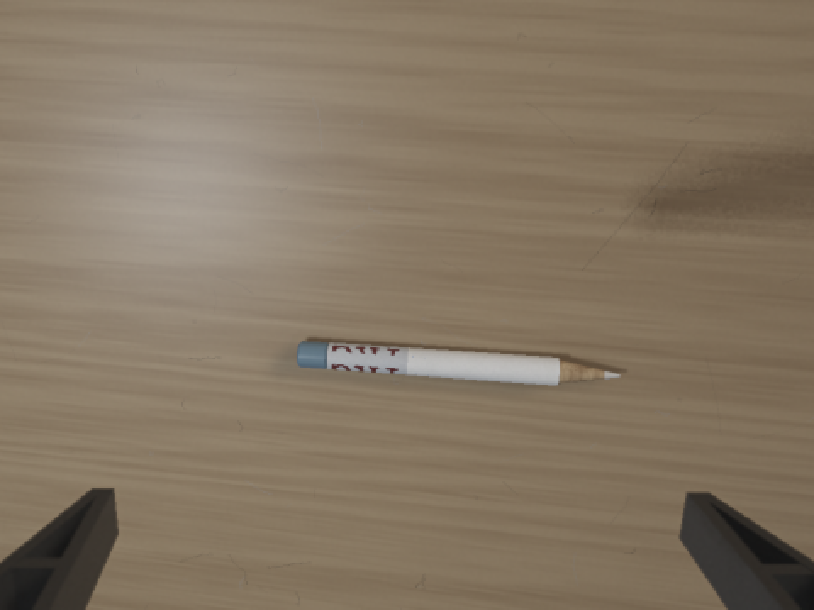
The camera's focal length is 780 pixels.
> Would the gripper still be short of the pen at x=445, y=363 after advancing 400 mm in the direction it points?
No
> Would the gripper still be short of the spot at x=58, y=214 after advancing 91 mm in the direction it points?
Yes
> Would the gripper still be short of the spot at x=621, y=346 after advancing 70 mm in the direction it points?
Yes
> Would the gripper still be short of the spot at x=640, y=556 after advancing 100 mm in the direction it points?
Yes
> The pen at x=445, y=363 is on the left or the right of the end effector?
Right
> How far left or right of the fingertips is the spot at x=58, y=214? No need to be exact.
0.12 m to the left
